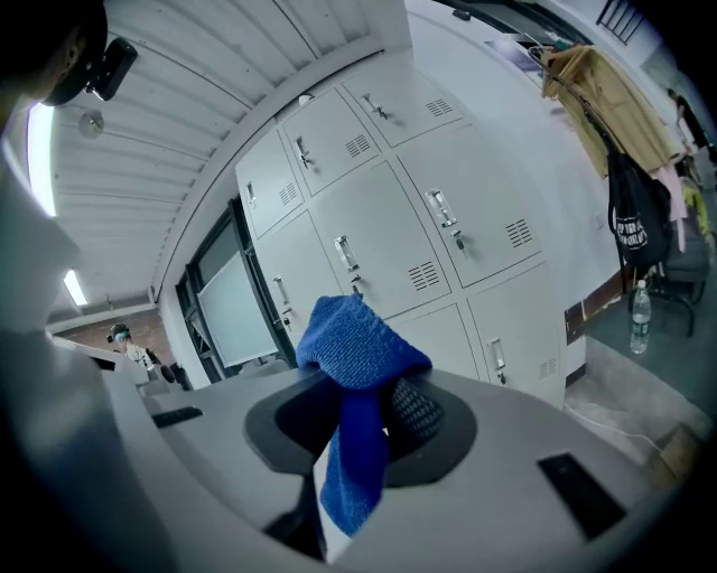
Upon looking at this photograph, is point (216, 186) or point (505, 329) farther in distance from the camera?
point (216, 186)

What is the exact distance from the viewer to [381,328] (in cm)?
8.4

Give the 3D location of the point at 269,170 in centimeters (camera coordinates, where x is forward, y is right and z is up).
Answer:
(57.1, -36.7, 45.5)

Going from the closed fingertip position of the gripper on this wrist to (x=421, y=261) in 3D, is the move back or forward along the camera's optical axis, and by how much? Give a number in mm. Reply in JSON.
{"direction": "forward", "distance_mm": 333}

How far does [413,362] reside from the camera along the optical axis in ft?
0.257

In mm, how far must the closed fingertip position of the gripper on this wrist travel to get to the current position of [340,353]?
32

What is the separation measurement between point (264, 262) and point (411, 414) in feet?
2.276

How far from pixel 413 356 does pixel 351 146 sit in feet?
2.007

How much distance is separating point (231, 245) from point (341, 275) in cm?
214.3

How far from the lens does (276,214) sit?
57.6 centimetres

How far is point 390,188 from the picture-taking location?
441 millimetres

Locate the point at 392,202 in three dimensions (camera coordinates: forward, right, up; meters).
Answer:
(0.444, 0.094, 0.224)

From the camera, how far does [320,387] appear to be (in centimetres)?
6.9

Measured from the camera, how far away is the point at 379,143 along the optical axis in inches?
17.01

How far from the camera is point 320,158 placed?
49.6 centimetres

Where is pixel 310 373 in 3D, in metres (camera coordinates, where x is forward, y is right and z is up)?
(0.078, -0.024, -0.046)

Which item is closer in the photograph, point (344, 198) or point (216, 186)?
point (344, 198)

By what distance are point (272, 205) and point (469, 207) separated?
0.664 m

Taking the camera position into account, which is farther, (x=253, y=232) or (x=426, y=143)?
(x=253, y=232)

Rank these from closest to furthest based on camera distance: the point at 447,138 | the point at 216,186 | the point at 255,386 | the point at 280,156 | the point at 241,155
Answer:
the point at 255,386
the point at 447,138
the point at 280,156
the point at 241,155
the point at 216,186

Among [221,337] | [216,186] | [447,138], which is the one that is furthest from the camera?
[221,337]

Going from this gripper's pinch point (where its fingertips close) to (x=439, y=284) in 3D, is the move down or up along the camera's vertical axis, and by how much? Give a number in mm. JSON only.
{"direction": "up", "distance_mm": 45}

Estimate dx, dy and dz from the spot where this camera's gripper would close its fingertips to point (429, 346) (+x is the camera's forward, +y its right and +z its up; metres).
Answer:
(0.354, 0.215, -0.138)

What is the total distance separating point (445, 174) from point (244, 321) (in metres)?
2.341

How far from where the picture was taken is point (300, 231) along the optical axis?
1.796 ft

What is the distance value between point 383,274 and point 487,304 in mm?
305

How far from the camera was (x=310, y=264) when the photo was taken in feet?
1.796
